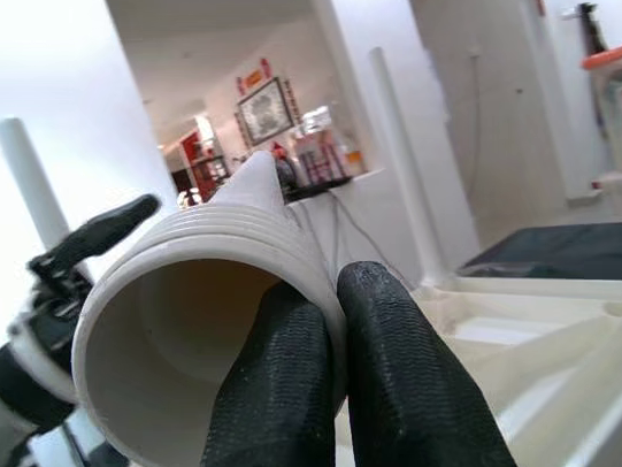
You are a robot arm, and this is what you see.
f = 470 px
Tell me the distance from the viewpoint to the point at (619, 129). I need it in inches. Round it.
Approximately 41 inches.

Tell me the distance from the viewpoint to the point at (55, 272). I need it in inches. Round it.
Approximately 11 inches.

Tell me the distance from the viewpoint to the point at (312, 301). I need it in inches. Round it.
Approximately 3 inches.

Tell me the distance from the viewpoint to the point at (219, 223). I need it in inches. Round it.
Approximately 3 inches.

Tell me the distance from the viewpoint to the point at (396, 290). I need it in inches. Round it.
Approximately 3 inches.

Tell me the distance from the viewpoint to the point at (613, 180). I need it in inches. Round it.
Approximately 42 inches.

